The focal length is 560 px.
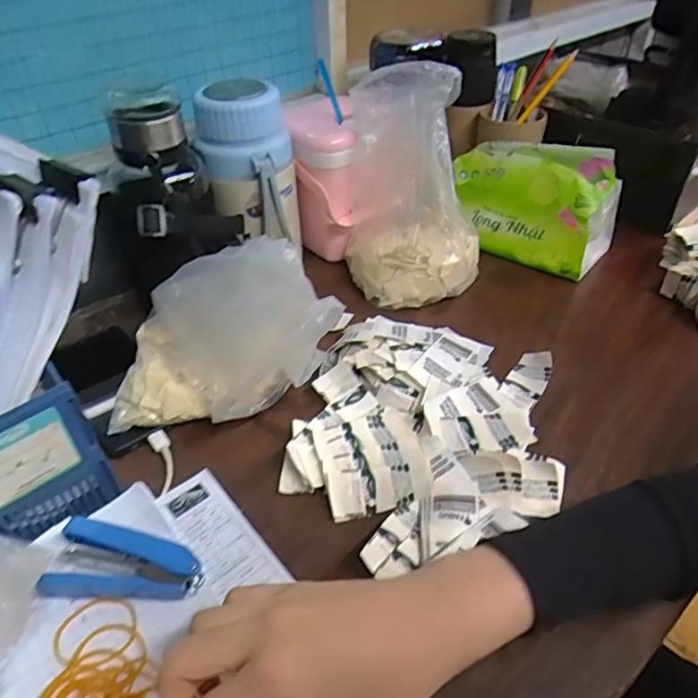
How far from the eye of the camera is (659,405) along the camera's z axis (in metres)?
0.479

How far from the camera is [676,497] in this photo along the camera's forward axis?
1.000ft

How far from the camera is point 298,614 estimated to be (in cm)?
26.0

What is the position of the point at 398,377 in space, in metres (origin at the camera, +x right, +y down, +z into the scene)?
(0.043, 0.024, 0.479)

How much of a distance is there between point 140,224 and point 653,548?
1.440 ft

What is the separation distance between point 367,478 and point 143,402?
0.192 m

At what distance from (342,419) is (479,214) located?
327 mm

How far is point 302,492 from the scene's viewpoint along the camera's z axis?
16.50 inches

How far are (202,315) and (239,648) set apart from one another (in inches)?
9.98

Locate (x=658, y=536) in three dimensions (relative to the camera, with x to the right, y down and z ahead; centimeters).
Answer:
(16.7, 10.1, 30.1)

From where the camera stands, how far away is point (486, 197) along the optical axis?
2.085 feet

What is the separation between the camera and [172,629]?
32.0 cm

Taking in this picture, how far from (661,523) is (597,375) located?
0.745 feet

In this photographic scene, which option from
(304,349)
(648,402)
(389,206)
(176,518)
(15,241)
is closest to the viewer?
(15,241)

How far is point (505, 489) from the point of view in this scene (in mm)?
406

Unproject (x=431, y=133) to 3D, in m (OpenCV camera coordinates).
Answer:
(0.082, -0.214, 0.555)

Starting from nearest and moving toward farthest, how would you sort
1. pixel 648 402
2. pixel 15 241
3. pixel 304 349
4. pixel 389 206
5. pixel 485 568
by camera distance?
1. pixel 485 568
2. pixel 15 241
3. pixel 304 349
4. pixel 648 402
5. pixel 389 206

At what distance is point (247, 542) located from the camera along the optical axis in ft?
1.209

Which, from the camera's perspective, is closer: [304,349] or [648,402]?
[304,349]

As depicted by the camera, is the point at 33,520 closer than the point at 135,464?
Yes

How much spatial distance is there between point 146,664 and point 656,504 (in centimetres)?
29.3

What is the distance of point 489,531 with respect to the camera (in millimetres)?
381

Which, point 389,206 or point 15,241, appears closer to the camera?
point 15,241
